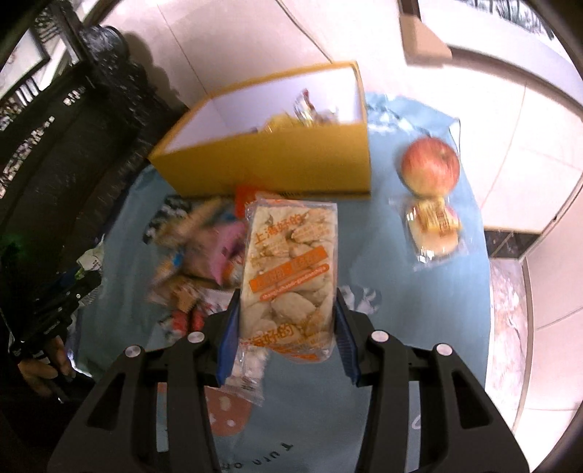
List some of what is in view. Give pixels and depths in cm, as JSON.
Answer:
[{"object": "apple", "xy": [430, 163], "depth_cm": 20.7}, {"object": "yellow box", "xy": [276, 163], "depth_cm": 25.9}]

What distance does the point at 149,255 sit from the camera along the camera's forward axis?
356mm

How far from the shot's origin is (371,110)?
36.7 centimetres

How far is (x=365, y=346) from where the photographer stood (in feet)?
0.235

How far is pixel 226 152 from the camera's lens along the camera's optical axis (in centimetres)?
25.6

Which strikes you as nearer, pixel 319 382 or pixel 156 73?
pixel 319 382

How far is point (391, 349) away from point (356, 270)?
0.178m

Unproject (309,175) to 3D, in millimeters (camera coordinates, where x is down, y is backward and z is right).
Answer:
(-77, -265, 26)

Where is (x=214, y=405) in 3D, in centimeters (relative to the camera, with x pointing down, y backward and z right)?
(19.5, -19.8, -8.6)

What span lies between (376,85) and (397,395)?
512mm

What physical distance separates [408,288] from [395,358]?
6.89 inches

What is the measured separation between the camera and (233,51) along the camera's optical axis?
1.152 feet

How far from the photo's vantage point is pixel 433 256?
205mm

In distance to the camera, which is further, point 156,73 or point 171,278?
point 156,73

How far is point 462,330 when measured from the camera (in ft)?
0.540

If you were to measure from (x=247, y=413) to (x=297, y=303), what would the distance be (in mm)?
188

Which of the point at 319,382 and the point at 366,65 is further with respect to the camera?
the point at 366,65

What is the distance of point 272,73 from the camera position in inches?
15.52
